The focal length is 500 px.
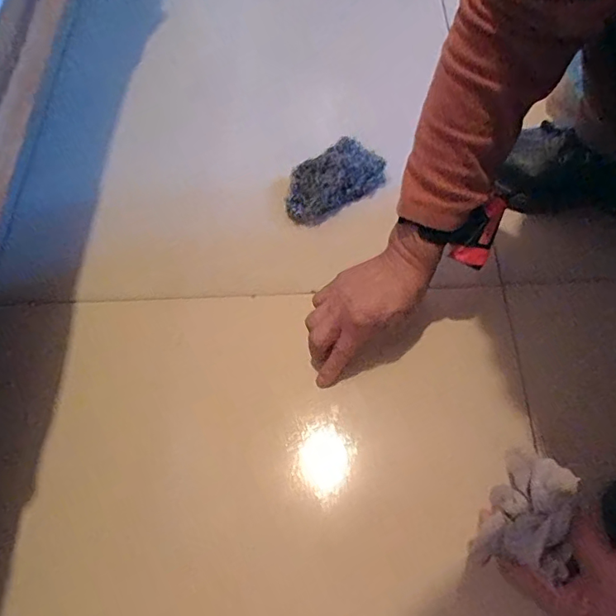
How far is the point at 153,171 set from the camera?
0.792m

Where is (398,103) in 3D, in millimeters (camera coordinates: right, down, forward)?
(166, -370, 927)

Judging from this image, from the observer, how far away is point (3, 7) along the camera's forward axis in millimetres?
500

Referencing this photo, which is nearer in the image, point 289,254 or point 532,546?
point 532,546

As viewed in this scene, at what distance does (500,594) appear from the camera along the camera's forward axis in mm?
431

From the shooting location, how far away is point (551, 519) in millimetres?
318

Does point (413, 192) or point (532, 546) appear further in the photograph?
point (413, 192)

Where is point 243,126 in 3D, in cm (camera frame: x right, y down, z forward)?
(-10.8, -30.5, 86.5)

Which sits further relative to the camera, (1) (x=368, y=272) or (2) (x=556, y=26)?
(1) (x=368, y=272)

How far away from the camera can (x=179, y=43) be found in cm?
84.7

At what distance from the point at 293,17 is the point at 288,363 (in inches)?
24.26

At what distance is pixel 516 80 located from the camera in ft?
1.210

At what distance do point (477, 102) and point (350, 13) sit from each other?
2.060 feet

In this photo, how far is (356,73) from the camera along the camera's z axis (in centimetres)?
90.6

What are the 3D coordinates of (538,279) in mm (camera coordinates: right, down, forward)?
(274, -33, 583)

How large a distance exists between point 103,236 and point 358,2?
0.595 m

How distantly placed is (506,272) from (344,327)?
23.2cm

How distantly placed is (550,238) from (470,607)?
1.377 feet

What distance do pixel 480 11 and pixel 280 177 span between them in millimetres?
546

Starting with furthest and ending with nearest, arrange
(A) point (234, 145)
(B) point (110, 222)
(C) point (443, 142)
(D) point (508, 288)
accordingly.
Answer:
(A) point (234, 145), (B) point (110, 222), (D) point (508, 288), (C) point (443, 142)

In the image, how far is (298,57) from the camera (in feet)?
2.947

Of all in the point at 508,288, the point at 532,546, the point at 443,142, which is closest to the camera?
the point at 532,546

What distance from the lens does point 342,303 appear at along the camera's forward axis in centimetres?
48.8
